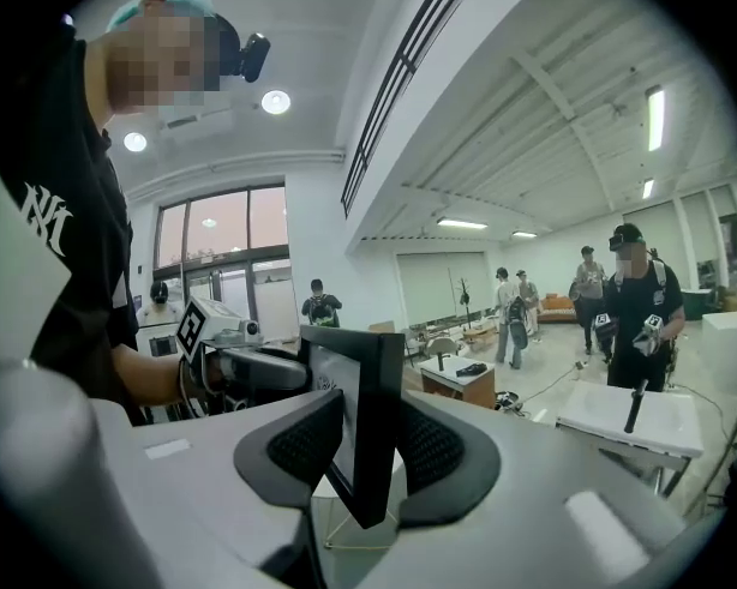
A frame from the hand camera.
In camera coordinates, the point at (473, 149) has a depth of 158cm.
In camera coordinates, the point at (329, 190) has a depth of 412cm.
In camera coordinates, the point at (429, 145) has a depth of 134cm.
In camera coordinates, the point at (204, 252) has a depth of 338cm.
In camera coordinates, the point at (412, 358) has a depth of 416cm.
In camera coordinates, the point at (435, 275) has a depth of 493cm.
